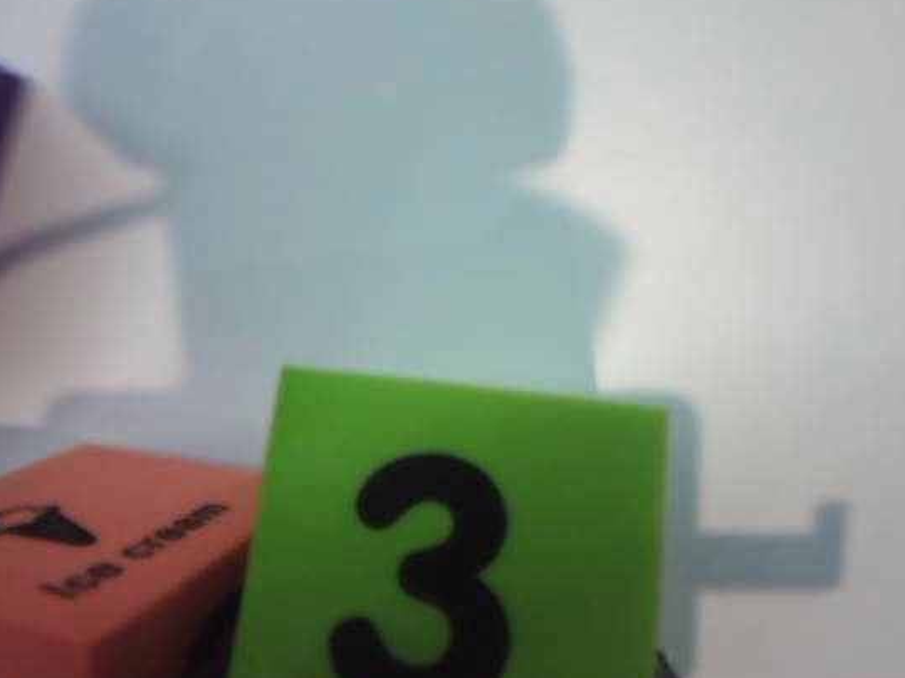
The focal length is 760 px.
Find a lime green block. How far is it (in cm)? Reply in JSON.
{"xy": [454, 578], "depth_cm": 9.0}
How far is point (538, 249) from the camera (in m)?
0.138
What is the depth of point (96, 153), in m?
0.133
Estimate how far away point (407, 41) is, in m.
0.129
